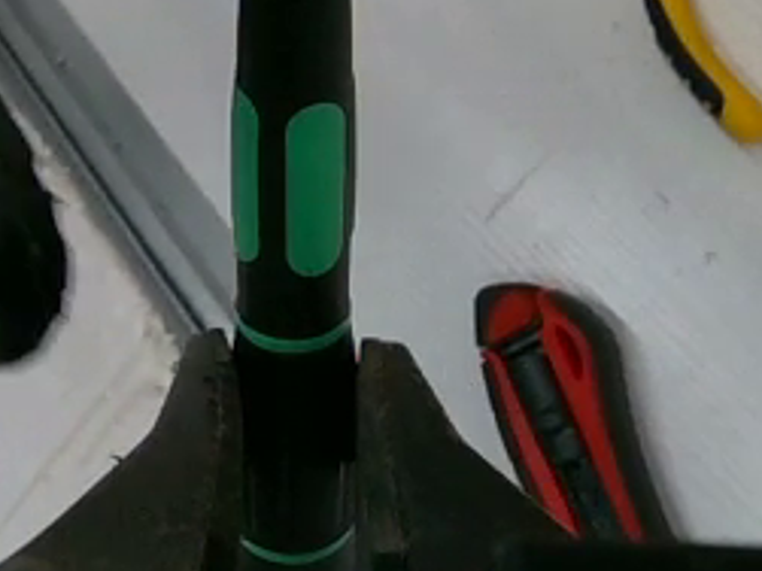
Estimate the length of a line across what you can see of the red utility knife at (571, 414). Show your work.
True size ≈ 3.6 cm
Edge pixels: (503, 434), (626, 399)
Apparent size = √((626 - 503)² + (434 - 399)²) = 128 px
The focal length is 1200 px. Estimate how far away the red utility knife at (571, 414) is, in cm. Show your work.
Distance = focal length × true size / apparent size = 1200 × 3.6 / 128 = 33.8 cm
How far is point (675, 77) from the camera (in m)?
0.35
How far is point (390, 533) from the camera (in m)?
0.09
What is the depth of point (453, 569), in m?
0.08
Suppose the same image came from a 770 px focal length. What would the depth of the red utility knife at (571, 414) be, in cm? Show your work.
Distance = focal length × true size / apparent size = 770 × 3.6 / 128 = 21.7 cm
